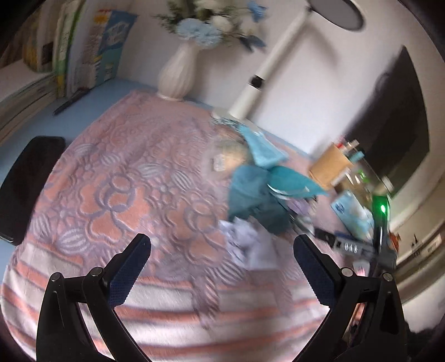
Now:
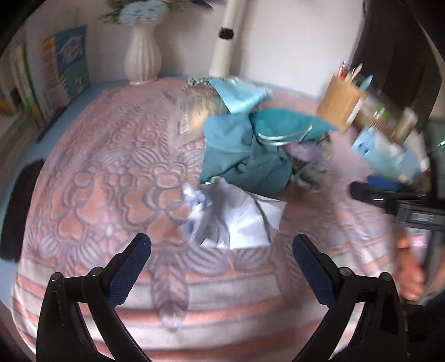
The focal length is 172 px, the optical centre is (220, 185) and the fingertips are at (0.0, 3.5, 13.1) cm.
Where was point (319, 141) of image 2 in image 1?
[309, 200]
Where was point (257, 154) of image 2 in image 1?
[268, 202]
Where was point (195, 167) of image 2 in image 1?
[223, 202]
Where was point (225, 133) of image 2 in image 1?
[249, 180]
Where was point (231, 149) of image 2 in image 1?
[249, 194]
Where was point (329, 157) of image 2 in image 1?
[315, 213]
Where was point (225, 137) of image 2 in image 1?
[248, 183]
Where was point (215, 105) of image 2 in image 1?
[246, 155]
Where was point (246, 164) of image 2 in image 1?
[259, 209]
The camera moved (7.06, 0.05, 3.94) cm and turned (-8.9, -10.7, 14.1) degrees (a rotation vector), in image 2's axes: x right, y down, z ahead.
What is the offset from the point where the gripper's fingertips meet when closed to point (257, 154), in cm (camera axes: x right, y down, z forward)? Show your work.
Same point in image 1: (268, 202)
Lens distortion: small
Corrected for the turn = (268, 202) rotated by (8.9, 10.7, -14.1) degrees = (304, 158)
Disparity in x = 304 - 257 = 47 px
Pixels from centre = 304 - 220 = 84 px
Depth = (focal length * move right - pixels from centre * move ahead) / disparity = (172 * 7.06 - 84 * 3.94) / 47 = (1214.32 - 330.96) / 47 = 883.36 / 47 = 18.8 cm
Right of the camera ≈ 4.1 cm
Down from the camera ≈ -3.5 cm
Offset = (right, down, depth) - fingertips = (4.1, -3.5, 18.8) - (0.0, 3.5, 13.1) = (4.1, -7.0, 5.7) cm
Is that point where the fingertips would close? no
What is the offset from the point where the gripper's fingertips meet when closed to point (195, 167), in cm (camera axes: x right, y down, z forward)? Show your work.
Same point in image 1: (223, 202)
Lens distortion: small
Corrected for the turn = (223, 202) rotated by (8.9, 10.7, -14.1) degrees = (256, 170)
Disparity in x = 256 - 195 = 61 px
Pixels from centre = 256 - 220 = 36 px
Depth = (focal length * move right - pixels from centre * move ahead) / disparity = (172 * 7.06 - 36 * 3.94) / 61 = (1214.32 - 141.84) / 61 = 1072.48 / 61 = 17.6 cm
Right of the camera = (x - centre x) * depth / focal length = (195 - 220) * 17.6 / 172 = -2.6 cm
Down from the camera = (y - centre y) * depth / focal length = (167 - 185) * 17.6 / 172 = -1.8 cm
Offset = (right, down, depth) - fingertips = (-2.6, -1.8, 17.6) - (0.0, 3.5, 13.1) = (-2.6, -5.3, 4.5) cm
Is that point where the fingertips would close? no
